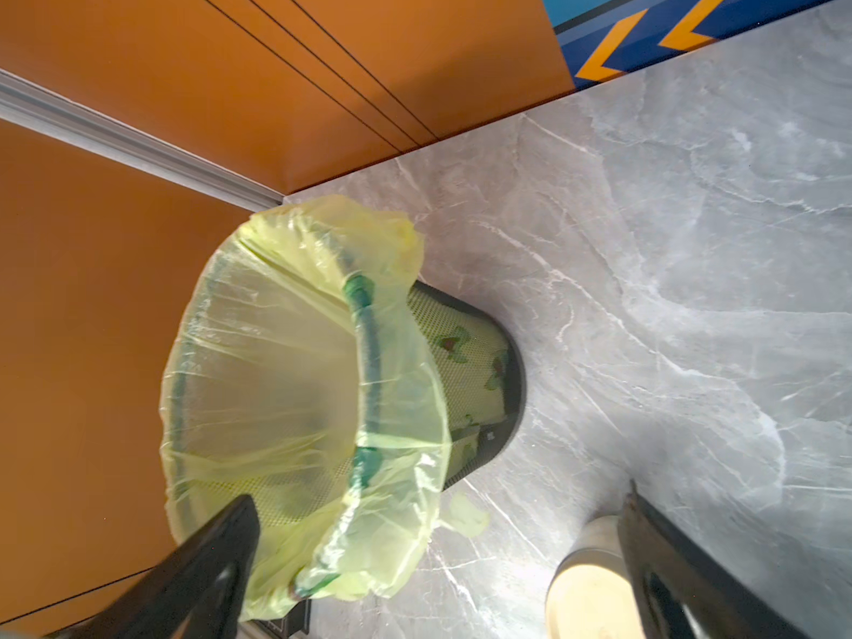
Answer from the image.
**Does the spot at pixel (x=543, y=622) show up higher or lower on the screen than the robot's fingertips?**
The spot at pixel (x=543, y=622) is lower in the 2D image.

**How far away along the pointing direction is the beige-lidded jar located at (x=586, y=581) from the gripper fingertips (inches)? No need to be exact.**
3 inches from the fingertips.

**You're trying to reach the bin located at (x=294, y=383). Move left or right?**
Easy: left.

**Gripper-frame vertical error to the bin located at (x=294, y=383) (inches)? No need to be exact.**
Go 5 inches down.

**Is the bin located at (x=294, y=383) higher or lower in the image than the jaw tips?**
The bin located at (x=294, y=383) is higher in the image.

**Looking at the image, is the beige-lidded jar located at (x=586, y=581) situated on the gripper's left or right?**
Right, no doubt.

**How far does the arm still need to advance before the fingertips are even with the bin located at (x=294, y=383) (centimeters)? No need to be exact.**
That'd be 23 centimeters.

